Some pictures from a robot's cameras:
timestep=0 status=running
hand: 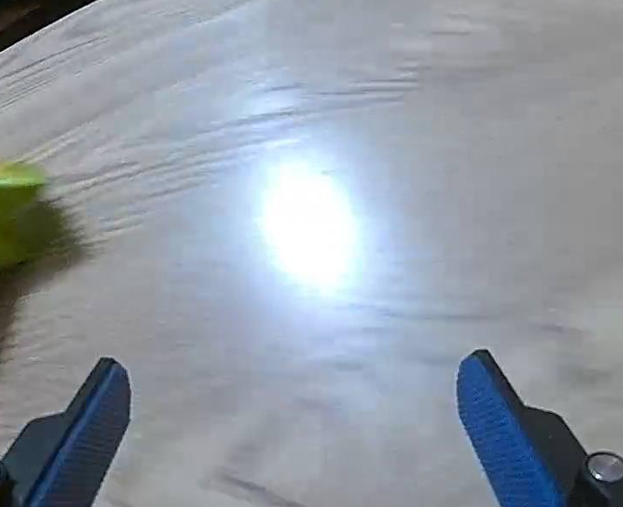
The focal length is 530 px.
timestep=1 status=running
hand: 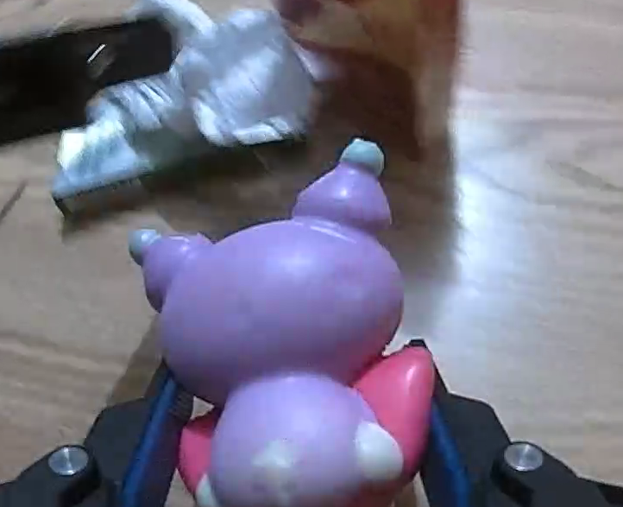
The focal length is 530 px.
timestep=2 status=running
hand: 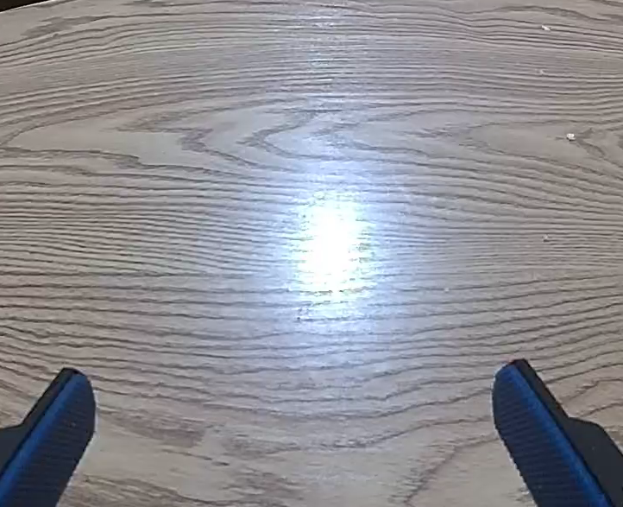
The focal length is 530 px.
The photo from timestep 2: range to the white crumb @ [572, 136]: 270 millimetres
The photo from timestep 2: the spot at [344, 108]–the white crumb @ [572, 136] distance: 133 millimetres
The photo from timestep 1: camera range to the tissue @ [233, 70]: 158 millimetres
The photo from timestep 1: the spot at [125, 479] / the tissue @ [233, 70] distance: 125 millimetres
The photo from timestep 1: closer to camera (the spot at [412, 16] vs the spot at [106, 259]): the spot at [412, 16]
